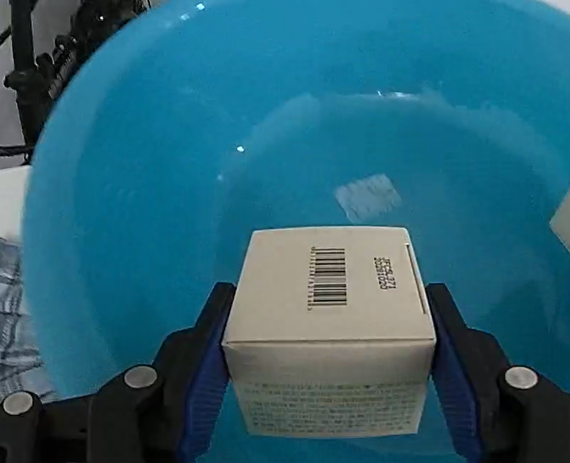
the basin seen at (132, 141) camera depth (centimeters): 18.7
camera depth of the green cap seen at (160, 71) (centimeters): Green cap not visible.
